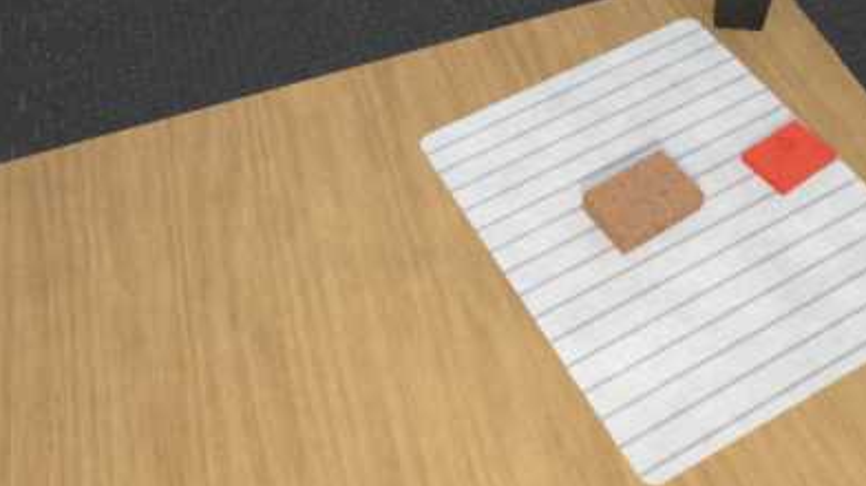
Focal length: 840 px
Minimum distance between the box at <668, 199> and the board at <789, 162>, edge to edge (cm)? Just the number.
6.2
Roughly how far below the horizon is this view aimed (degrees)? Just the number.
57
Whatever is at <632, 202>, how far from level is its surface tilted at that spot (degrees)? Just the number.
0
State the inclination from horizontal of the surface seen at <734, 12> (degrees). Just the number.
90
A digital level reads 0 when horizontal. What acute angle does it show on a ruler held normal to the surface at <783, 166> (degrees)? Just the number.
89
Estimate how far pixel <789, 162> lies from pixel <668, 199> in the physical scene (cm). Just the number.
12.0
